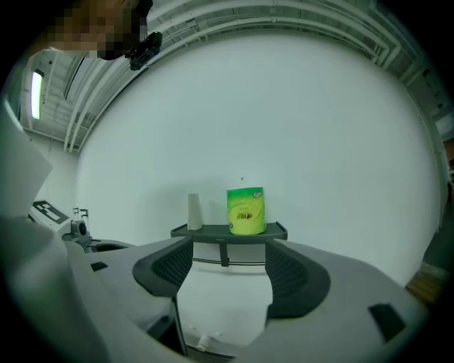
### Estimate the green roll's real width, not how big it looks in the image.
80mm

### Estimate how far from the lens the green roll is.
220mm

